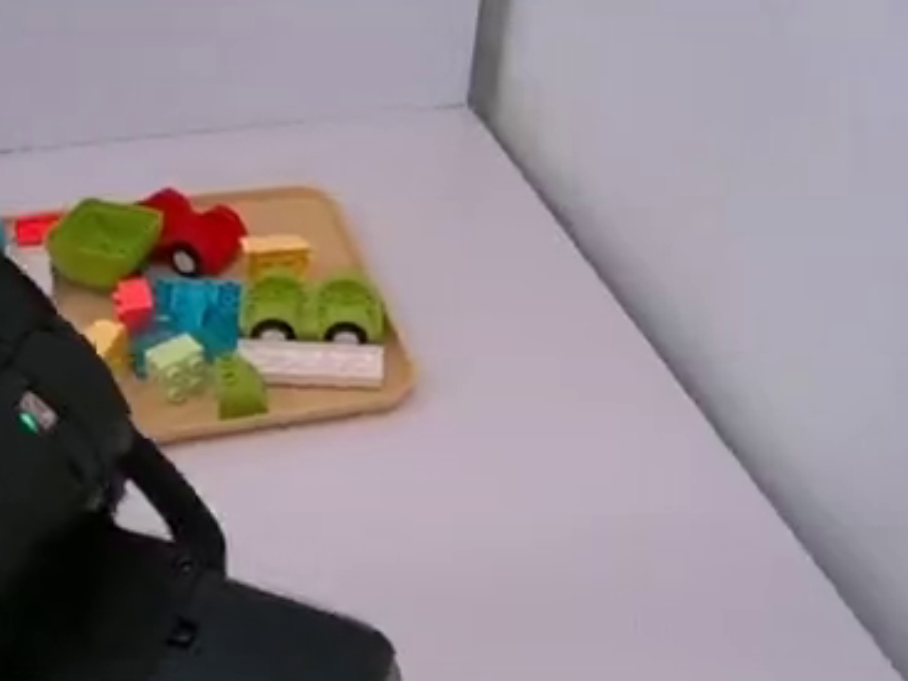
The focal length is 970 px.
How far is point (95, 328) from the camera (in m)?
0.62
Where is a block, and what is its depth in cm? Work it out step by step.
Position in the image: (293, 365)
Edge pixels: (245, 361), (381, 367)
Apparent size = sqrt((381 - 245)**2 + (367 - 361)**2) = 136 px
Real size ~ 8.8 cm
Distance from the camera = focal length * real size / apparent size = 970 * 8.8 / 136 = 62.8 cm
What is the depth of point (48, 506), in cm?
20.0
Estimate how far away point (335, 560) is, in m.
0.54
